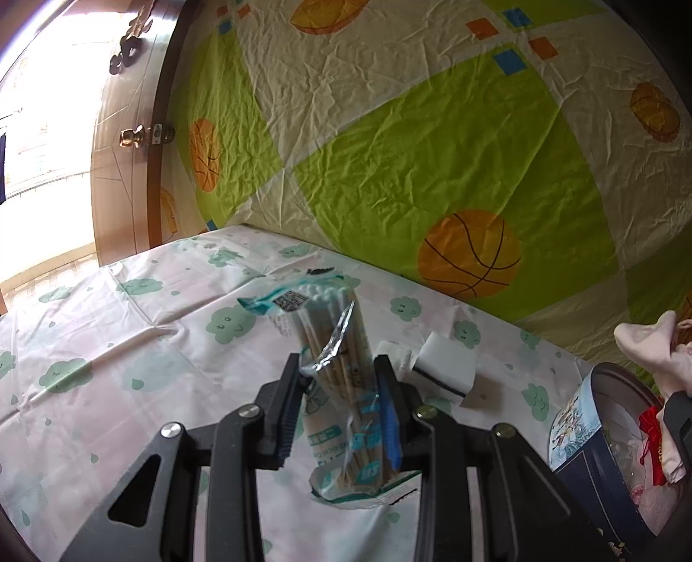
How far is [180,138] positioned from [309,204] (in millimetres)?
451

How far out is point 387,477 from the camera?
8.7cm

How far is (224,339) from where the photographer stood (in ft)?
0.751

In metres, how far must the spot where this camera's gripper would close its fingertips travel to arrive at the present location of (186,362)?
0.145

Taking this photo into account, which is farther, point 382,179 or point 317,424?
point 382,179

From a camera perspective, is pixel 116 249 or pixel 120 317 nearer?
pixel 120 317

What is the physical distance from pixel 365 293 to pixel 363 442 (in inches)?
11.02

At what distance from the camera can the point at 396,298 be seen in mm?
367

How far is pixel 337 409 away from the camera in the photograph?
95 mm

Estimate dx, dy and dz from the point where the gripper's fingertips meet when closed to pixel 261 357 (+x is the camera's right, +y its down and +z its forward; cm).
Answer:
(-6.8, 2.0, 9.1)

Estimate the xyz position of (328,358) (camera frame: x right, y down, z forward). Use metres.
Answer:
(-0.004, 0.024, 0.100)

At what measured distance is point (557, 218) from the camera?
244 mm

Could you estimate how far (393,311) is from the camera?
33.3 centimetres

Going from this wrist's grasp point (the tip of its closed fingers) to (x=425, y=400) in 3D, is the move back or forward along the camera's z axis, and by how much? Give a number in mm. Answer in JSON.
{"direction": "forward", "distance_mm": 80}

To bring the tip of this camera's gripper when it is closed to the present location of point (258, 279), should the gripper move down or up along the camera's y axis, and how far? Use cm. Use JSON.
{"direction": "up", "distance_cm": 5.6}

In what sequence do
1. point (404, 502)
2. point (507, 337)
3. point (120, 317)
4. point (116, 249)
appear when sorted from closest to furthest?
point (404, 502), point (120, 317), point (507, 337), point (116, 249)

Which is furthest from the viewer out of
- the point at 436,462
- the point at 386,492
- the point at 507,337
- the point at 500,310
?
the point at 500,310

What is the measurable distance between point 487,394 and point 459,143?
29.7 cm

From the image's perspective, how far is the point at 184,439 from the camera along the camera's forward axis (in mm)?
63

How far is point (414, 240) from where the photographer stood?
1.177 feet

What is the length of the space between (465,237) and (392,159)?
0.143 metres

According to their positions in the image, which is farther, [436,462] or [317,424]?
[317,424]

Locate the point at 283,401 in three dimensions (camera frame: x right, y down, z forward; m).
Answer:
(-0.019, 0.036, 0.083)

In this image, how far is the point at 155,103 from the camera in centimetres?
39.6

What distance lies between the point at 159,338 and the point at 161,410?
0.082 metres

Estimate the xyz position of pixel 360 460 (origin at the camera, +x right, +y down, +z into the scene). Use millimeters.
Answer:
(8, 63, 87)

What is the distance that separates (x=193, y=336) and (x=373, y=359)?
0.619 feet
